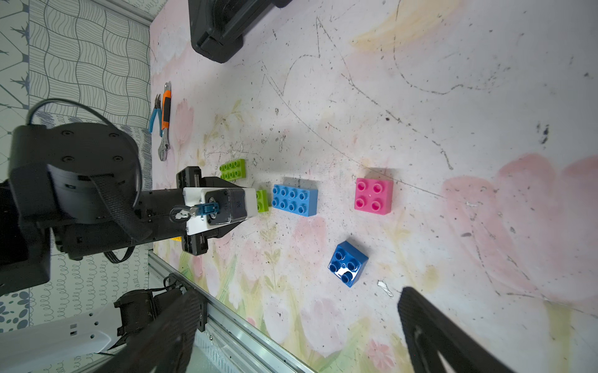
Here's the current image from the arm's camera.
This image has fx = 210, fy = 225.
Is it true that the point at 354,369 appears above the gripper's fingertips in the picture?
no
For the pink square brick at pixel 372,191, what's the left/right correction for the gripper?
7.3cm to the right
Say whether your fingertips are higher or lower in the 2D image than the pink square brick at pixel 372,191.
lower
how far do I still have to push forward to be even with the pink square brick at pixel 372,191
roughly 11.8cm
